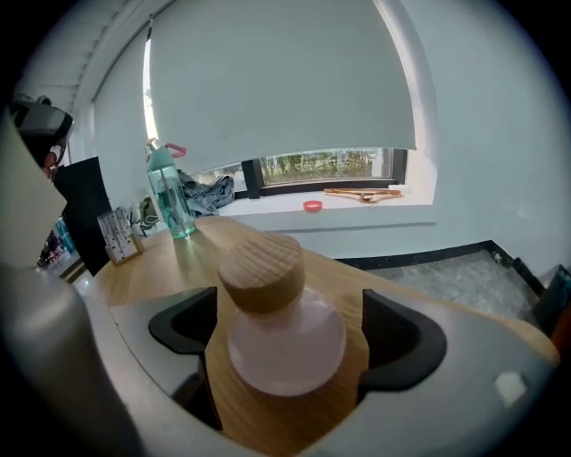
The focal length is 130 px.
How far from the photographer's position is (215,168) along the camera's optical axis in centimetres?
77.0

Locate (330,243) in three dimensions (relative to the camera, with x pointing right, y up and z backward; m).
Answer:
(0.215, -0.088, -0.639)

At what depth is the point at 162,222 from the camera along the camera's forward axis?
737 millimetres

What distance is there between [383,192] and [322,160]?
456 millimetres

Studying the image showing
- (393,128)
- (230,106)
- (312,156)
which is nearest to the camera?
(393,128)

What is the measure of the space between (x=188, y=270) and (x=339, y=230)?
0.573 meters

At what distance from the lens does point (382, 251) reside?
0.618 metres

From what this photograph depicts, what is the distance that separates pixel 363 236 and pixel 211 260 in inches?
24.54

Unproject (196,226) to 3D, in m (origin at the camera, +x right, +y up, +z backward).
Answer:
(-0.281, -0.003, -0.374)

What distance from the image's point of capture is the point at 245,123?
59.1 cm

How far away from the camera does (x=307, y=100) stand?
1.589ft

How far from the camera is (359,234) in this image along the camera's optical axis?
586 millimetres

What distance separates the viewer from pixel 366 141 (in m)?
0.512

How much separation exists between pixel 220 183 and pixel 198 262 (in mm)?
689

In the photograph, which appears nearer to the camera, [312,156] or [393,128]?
[393,128]

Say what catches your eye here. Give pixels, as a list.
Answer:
- round wooden lid (261, 270)
- jar (285, 338)

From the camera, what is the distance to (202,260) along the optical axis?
0.225 metres

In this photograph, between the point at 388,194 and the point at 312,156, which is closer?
the point at 388,194
